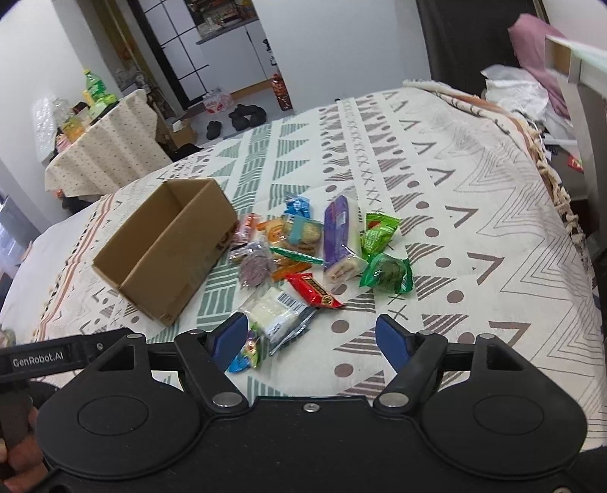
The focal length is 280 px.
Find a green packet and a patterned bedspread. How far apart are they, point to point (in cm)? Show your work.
Green packet: at (390, 272), depth ≈ 26.6 cm
Patterned bedspread: at (483, 237), depth ≈ 27.9 cm
Offset in the image plane ≈ 12.5 cm
Depth offset = 27.9 − 26.6 = 1.3 cm
Total distance = √(offset in the image plane² + depth offset²) = √(12.5² + 1.3²) = 12.6 cm
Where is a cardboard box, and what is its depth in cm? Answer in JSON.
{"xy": [161, 255], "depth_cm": 30.7}
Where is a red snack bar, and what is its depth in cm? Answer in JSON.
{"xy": [315, 295], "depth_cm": 28.6}
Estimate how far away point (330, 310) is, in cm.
29.1
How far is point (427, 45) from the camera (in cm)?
52.1
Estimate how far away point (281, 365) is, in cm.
26.9
